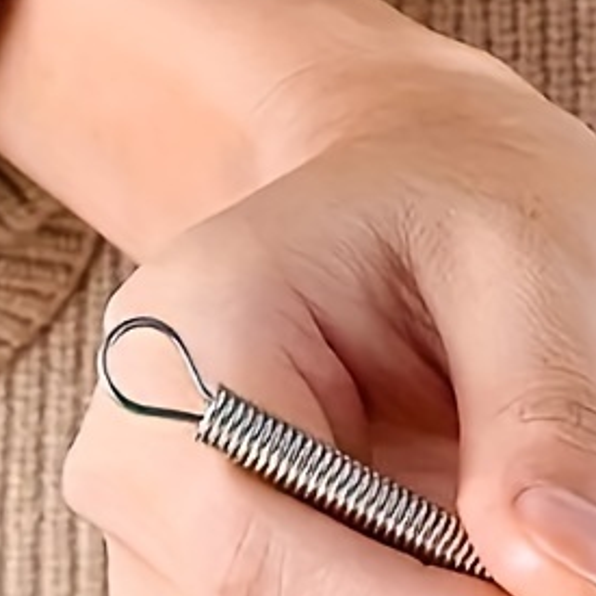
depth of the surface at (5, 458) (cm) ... 56.2
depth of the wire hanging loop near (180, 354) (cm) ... 42.1
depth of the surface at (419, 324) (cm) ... 45.7
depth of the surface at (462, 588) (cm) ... 41.8
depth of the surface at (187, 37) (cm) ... 50.5
